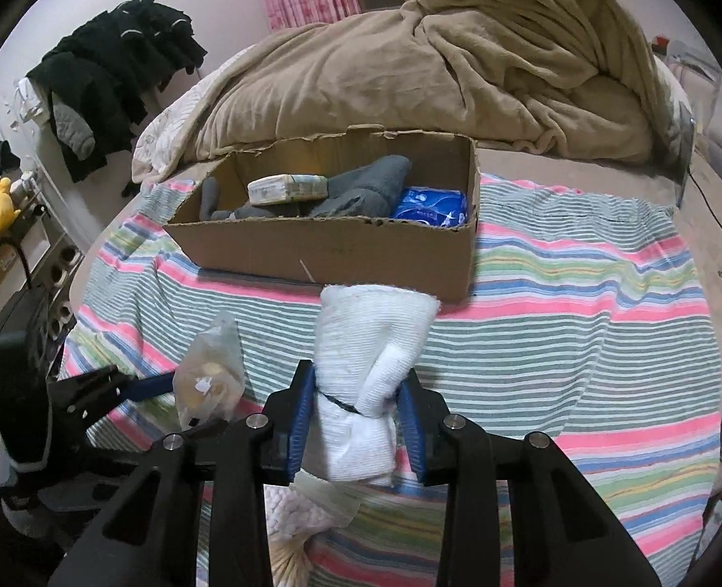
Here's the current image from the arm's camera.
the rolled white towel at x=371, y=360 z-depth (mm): 107
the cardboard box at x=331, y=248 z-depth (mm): 174
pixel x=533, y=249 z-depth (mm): 204
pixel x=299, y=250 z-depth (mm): 186
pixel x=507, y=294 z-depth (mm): 172
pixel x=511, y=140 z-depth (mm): 352
